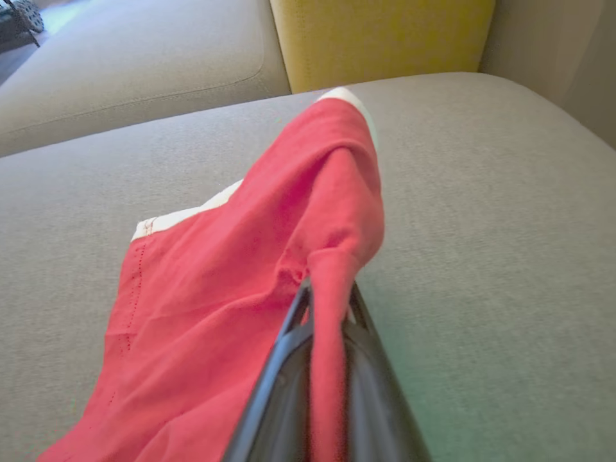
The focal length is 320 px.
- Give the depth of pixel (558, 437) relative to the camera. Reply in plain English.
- Depth: 13.7 centimeters.
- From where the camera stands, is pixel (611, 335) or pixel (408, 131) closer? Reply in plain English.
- I'd say pixel (611, 335).
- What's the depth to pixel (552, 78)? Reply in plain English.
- That's 41.3 centimeters.
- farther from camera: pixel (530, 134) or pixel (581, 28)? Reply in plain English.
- Pixel (581, 28) lies farther out.
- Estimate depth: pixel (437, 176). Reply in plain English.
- Pixel (437, 176) sits about 27.5 centimeters away.
